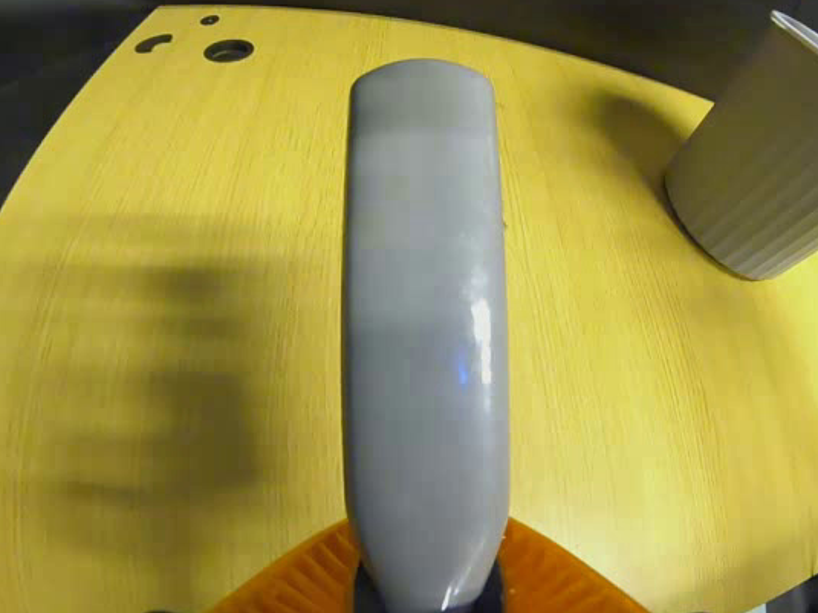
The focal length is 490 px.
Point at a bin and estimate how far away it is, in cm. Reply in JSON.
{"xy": [792, 171], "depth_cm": 31.9}
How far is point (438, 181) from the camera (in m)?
0.119
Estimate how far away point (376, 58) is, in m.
0.481
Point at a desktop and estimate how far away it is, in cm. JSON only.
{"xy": [678, 425], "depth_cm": 32.3}
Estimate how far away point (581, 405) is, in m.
0.315
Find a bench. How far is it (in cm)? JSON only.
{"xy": [113, 349], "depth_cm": 25.6}
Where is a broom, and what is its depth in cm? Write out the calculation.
Position in the image: (425, 317)
Edge pixels: (346, 449), (508, 446)
Span in pixels = sqrt((508 - 346)^2 + (449 - 446)^2) = 162 px
Actual span: about 3.8 cm
Depth = focal length * actual span / span in pixels = 490 * 3.8 / 162 = 11.5 cm
